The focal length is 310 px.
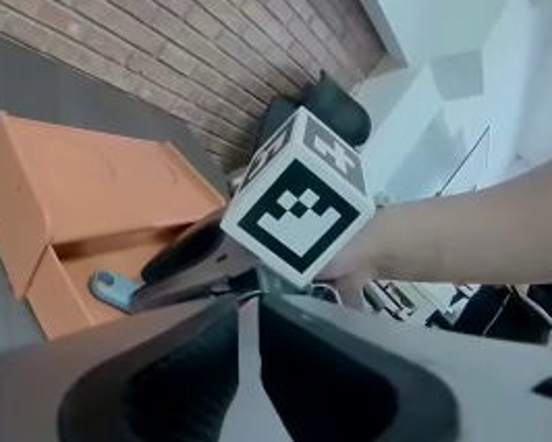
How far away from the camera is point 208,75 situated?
2.615 feet

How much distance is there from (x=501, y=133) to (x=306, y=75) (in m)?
3.07

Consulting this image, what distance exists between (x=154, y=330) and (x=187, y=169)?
339mm

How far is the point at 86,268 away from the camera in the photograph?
0.26 meters

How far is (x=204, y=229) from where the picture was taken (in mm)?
276

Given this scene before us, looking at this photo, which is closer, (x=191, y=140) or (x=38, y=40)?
(x=38, y=40)

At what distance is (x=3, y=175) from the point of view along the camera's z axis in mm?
193

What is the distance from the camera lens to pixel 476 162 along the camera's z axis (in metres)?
2.23

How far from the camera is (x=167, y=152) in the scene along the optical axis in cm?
40.7

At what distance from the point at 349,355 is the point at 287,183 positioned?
10.6cm

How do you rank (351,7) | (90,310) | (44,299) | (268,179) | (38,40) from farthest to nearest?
(351,7)
(38,40)
(90,310)
(44,299)
(268,179)

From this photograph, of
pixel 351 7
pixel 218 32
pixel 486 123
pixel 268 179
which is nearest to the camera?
pixel 268 179

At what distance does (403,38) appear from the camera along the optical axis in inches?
39.10

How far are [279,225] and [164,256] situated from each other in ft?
0.45

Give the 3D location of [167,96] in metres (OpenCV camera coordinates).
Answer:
(-0.294, -0.331, 0.764)

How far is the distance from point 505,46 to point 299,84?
3.275 feet

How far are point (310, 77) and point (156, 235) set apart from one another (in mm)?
906

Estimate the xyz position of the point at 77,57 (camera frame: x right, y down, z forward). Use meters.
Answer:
(-0.446, -0.354, 0.552)

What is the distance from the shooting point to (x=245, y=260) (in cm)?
20.0

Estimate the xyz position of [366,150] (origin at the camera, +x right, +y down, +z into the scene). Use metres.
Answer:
(0.372, -0.278, 1.241)

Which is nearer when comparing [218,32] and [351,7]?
[218,32]

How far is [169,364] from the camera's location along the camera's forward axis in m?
0.08

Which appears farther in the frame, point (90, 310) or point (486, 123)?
point (486, 123)
